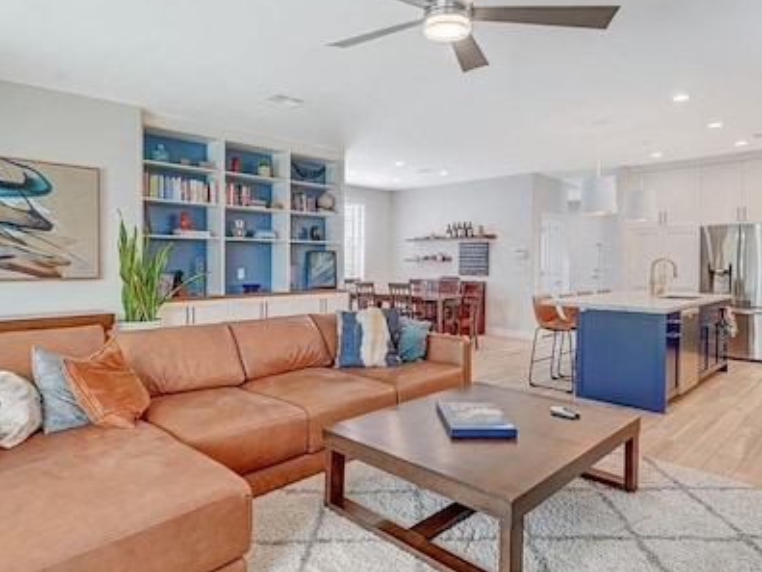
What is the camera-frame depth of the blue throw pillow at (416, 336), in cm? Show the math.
Opposite edges: (410, 317), (410, 362)
Physical span parallel to the image plane ≈ 33.2 cm
Span in pixels = 362 - 317 = 45 px
Focal length ≈ 520 px
Distance = focal length * physical span / span in pixels = 520 * 33.2 / 45 = 383.6 cm
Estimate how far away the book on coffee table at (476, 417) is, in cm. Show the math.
Opposite edges: (440, 420), (510, 420)
Physical span parallel to the image plane ≈ 31.0 cm
Span in pixels = 510 - 440 = 70 px
Distance = focal length * physical span / span in pixels = 520 * 31.0 / 70 = 230.3 cm
